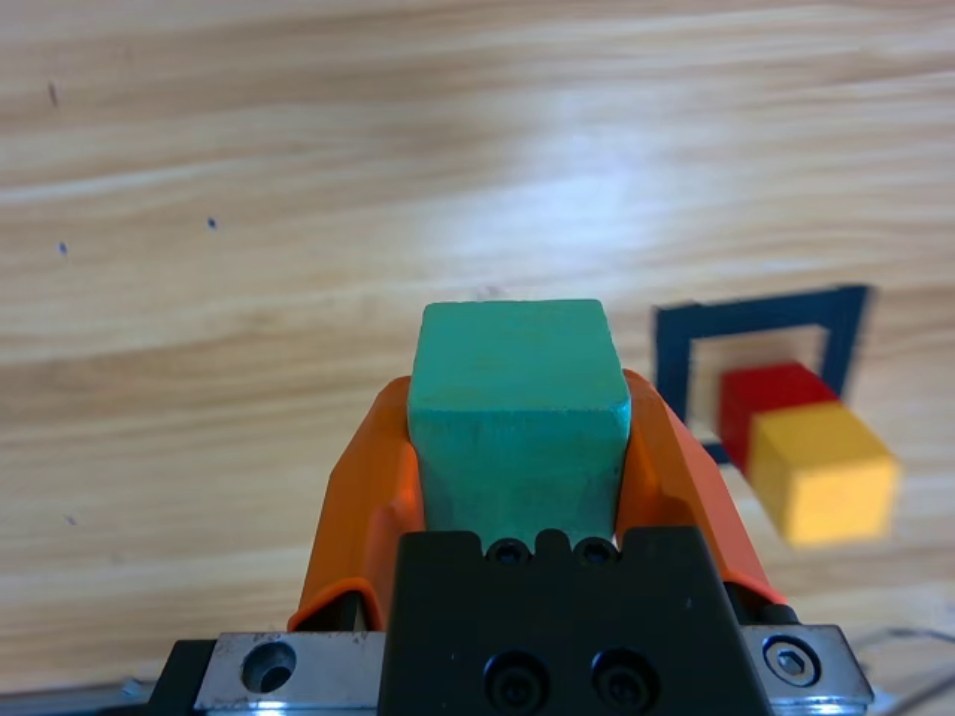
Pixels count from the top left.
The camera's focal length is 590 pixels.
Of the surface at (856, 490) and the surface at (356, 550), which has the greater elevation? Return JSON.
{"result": "surface at (356, 550)"}
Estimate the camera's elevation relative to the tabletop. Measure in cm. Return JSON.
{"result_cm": 24.6}
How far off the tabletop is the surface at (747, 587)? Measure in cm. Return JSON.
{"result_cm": 19.2}
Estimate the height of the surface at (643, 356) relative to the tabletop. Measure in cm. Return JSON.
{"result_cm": 0.0}
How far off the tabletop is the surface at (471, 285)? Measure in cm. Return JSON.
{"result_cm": 0.0}
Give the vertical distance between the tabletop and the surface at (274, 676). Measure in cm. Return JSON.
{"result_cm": 20.0}
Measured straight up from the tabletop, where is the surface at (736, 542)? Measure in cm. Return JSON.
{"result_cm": 18.4}
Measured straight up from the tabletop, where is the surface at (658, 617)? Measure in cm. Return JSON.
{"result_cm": 20.3}
